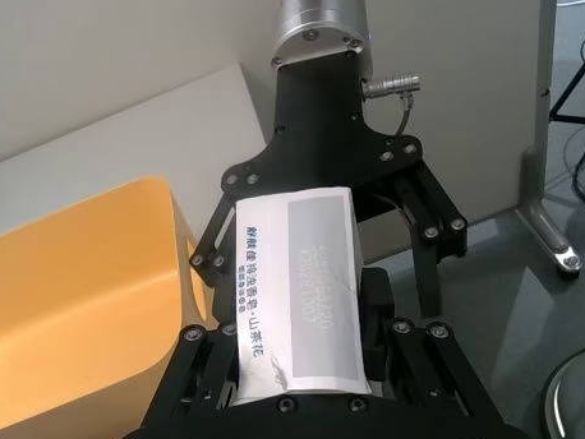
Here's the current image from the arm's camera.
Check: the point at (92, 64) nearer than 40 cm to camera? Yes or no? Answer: no
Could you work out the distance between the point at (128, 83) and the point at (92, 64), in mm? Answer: 61 mm
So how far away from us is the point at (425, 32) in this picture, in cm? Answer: 88.5 cm
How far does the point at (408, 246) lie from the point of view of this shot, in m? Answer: 1.296 m
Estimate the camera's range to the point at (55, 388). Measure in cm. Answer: 46.8 cm
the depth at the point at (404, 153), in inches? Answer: 8.1 in
